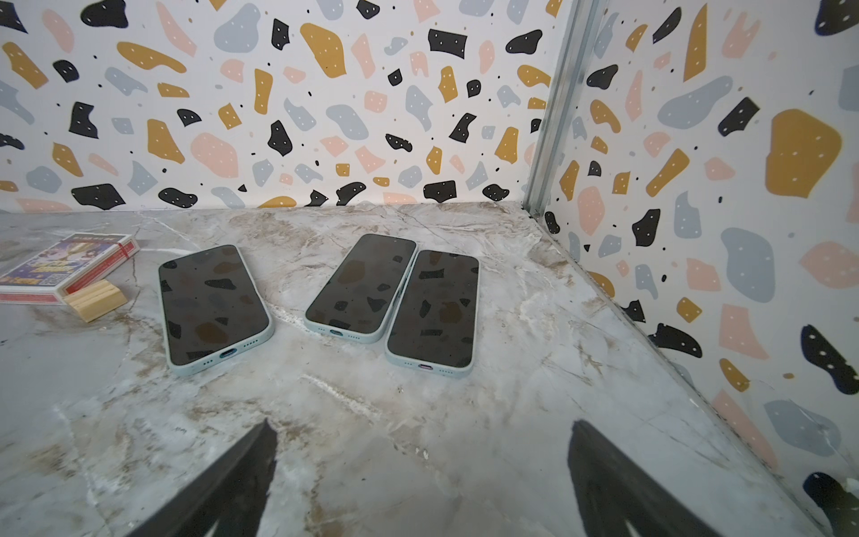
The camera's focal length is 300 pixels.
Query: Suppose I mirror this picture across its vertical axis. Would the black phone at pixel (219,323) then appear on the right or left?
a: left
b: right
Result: b
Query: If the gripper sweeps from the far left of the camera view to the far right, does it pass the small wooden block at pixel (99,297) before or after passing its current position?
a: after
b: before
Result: b
